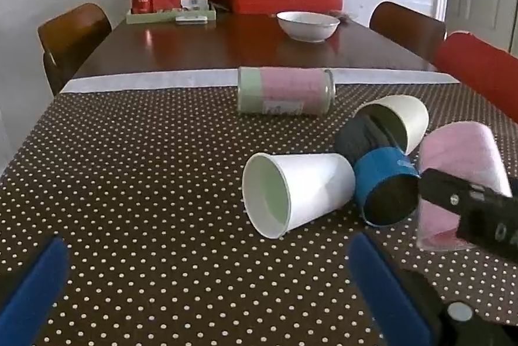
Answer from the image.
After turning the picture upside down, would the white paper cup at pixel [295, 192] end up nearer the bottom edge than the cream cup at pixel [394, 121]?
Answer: no
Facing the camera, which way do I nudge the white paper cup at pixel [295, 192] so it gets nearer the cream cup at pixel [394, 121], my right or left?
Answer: left
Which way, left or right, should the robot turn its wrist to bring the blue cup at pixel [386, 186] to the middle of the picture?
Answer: right
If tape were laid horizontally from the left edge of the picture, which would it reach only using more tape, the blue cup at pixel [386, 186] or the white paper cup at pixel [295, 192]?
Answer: the blue cup
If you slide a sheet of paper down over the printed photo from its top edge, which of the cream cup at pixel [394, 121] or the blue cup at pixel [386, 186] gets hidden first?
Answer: the cream cup
